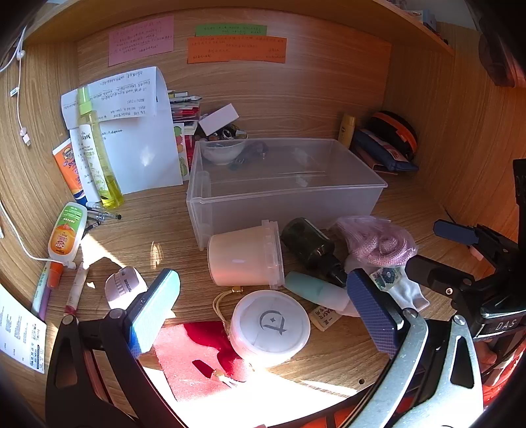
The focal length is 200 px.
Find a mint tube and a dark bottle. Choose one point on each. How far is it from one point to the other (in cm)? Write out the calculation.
Mint tube: pixel (315, 289), depth ≈ 18.0 cm
Dark bottle: pixel (309, 245), depth ≈ 20.3 cm
Difference across the image ≈ 4.1 cm
Depth difference = 20.3 - 18.0 = 2.3 cm
Total distance = √(difference across the image² + depth difference²) = √(4.1² + 2.3²) = 4.7 cm
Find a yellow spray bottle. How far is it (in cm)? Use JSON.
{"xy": [95, 151], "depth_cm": 21.7}
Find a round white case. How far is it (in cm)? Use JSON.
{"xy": [271, 327], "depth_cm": 13.8}
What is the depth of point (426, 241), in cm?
26.0
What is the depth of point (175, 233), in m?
0.256
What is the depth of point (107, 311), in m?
0.157
